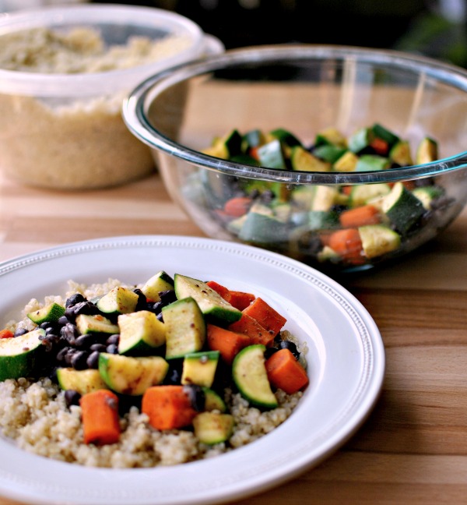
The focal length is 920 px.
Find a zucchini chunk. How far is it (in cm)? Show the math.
Pixel: (131, 372)
Edges: (99, 371), (166, 373)
Span in pixels = √((166 − 99)² + (373 − 371)²) = 67 px
Actual span ≈ 3.6 cm
Depth = focal length × actual span / span in pixels = 920 × 3.6 / 67 = 49.4 cm
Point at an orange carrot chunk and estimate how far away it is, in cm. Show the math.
Pixel: (100, 417)
Edges: (98, 390), (103, 444)
Span in pixels = √((103 − 98)² + (444 − 390)²) = 54 px
Actual span ≈ 2.9 cm
Depth = focal length × actual span / span in pixels = 920 × 2.9 / 54 = 49.4 cm
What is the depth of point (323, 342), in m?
0.546
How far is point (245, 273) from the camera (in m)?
0.616
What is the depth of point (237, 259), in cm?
62.8
